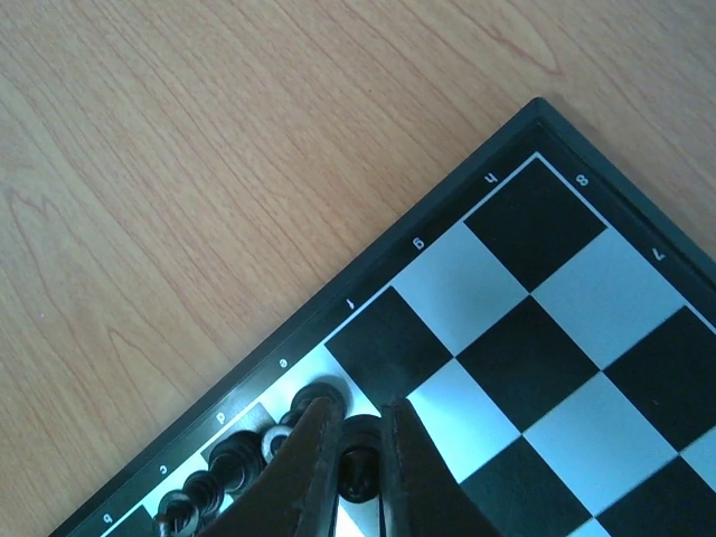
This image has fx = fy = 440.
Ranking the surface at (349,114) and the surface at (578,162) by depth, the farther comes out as the surface at (349,114).
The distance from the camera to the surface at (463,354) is 143 mm.
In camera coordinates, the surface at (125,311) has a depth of 188 mm.
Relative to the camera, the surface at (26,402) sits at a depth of 196 mm.
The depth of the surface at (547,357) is 137 mm.
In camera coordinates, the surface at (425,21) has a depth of 167 mm.
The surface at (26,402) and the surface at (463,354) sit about 195 mm from each other.
